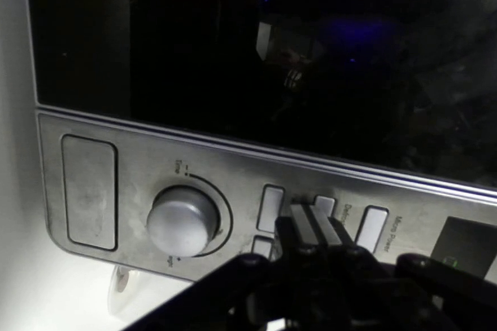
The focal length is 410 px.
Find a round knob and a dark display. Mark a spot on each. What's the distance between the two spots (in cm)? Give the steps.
Round knob: pixel (182, 221), depth: about 18.7 cm
Dark display: pixel (471, 242), depth: about 16.9 cm
Difference in the image plane: about 12.1 cm
Depth difference = 18.7 - 16.9 = 1.8 cm
Distance = sqrt(difference in the image plane^2 + depth difference^2) = sqrt(12.1^2 + 1.8^2) = 12.2 cm
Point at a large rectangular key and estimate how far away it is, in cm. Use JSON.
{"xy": [90, 192], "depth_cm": 20.8}
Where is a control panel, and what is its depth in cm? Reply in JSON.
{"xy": [243, 175], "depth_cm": 18.2}
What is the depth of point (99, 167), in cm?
20.0
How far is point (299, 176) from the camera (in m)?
0.17
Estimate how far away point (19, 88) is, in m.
0.21
